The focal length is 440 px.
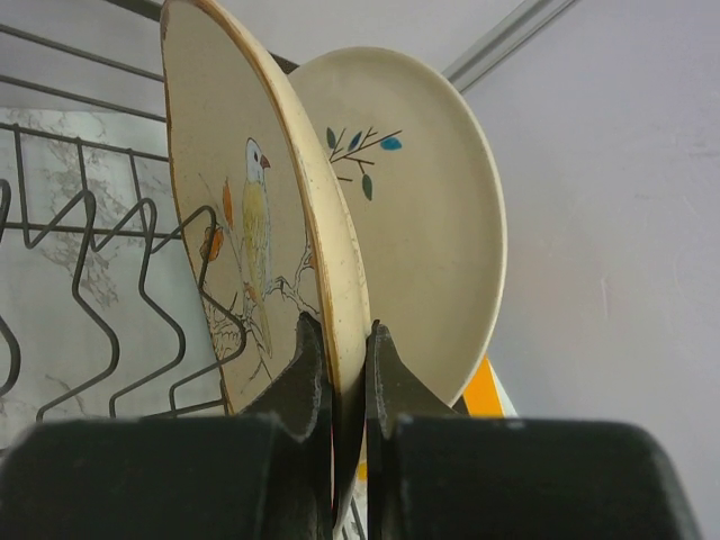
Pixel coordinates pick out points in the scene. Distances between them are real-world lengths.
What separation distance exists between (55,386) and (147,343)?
52 mm

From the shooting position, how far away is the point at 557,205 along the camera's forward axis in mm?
507

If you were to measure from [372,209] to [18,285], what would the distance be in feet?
0.63

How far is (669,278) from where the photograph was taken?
45.9cm

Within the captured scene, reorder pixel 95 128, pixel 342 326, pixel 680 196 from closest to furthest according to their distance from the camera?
1. pixel 342 326
2. pixel 95 128
3. pixel 680 196

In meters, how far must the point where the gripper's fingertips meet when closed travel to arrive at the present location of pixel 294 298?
0.02

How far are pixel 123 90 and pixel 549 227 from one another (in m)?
0.45

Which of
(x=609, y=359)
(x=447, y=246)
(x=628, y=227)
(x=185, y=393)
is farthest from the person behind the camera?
(x=609, y=359)

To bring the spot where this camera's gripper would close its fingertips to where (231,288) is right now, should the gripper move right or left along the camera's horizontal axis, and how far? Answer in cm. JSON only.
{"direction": "left", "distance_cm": 6.0}

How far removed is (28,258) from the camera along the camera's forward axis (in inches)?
9.43

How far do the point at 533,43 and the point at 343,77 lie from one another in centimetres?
37.8

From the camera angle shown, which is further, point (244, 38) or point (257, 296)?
point (257, 296)

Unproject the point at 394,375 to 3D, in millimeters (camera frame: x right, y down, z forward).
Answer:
(8, 23, 97)

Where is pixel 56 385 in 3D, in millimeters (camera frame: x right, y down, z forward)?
(-155, 59, 224)

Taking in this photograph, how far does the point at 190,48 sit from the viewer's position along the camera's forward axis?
0.541 feet

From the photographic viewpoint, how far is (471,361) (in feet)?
0.55

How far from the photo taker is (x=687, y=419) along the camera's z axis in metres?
0.48

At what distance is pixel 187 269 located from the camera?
304 mm

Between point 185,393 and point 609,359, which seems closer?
point 185,393

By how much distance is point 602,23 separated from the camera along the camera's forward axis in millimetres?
440

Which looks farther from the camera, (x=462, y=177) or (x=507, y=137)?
(x=507, y=137)

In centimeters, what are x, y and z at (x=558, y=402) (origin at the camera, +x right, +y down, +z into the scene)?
(25.7, 16.8, 55.9)

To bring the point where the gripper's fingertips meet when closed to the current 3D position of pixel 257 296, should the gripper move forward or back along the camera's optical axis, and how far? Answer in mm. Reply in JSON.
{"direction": "forward", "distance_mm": 39}

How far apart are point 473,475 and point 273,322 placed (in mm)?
150

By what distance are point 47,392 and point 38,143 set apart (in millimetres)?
154

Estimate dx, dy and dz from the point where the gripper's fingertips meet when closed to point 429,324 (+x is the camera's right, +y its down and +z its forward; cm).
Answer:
(3.1, 0.1, 3.0)

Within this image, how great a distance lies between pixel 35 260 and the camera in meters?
0.24
